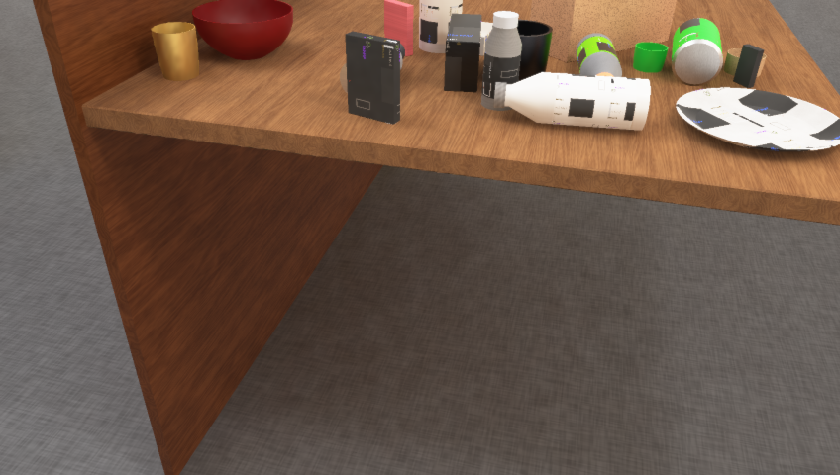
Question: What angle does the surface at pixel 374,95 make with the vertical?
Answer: about 0 deg

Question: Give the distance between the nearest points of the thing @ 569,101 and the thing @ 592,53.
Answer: about 0.032 meters

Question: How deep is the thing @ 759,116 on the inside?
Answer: about 0.013 meters

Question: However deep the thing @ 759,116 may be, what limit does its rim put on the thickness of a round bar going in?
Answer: about 0.188 meters

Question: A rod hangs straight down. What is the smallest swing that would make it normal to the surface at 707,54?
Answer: about 90 deg

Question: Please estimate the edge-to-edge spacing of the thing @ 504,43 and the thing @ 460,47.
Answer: about 0.024 meters

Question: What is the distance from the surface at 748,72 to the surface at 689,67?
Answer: about 0.084 meters

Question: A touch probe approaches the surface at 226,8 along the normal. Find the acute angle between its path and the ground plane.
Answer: about 7 deg

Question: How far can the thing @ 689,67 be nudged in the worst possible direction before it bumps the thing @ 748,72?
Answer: about 0.024 meters

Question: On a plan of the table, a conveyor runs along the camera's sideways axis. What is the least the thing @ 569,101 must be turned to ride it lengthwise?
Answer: about 8 deg

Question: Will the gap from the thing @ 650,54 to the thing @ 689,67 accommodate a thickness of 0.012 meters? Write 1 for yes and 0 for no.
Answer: 0

